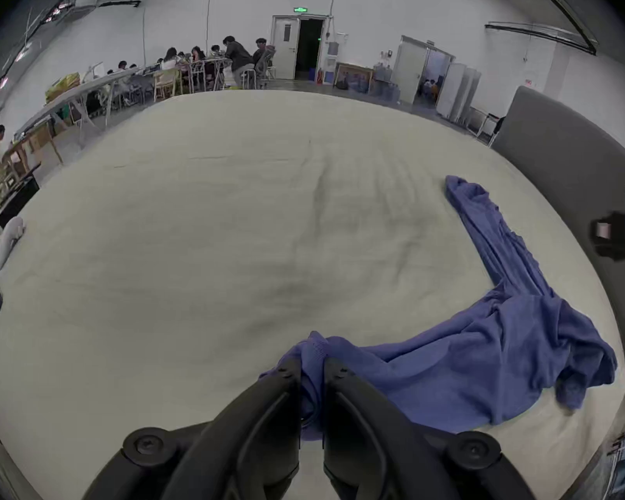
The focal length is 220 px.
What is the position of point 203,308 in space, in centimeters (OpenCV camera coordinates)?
(-9.6, 5.1, 17.5)

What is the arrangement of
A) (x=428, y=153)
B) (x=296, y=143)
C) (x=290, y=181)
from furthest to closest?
1. (x=428, y=153)
2. (x=296, y=143)
3. (x=290, y=181)

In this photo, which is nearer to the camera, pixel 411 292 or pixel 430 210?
pixel 411 292

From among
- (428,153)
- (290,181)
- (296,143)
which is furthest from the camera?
(428,153)

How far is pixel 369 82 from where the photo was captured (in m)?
4.764

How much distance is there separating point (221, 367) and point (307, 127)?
0.550 metres

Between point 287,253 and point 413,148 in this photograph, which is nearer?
point 287,253

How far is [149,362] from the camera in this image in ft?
0.440

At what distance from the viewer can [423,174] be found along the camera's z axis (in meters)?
0.414

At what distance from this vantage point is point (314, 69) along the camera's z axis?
5252 millimetres

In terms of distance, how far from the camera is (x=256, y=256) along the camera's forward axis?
0.220 m

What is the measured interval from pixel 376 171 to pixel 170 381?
1.371 feet

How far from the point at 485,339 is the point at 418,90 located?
864.1 cm

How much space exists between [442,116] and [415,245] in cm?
737.2

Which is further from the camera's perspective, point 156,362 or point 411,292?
point 411,292

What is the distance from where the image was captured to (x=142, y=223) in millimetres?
234

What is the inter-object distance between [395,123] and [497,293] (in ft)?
2.425

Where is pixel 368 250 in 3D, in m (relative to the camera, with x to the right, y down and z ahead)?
(0.063, 0.000, 0.243)

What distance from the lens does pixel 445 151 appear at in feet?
1.941

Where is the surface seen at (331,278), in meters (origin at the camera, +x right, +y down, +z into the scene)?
(0.018, 0.027, 0.212)

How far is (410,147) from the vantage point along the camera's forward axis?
52.7cm

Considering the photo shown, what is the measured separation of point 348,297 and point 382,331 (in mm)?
44

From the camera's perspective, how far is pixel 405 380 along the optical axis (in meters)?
0.110
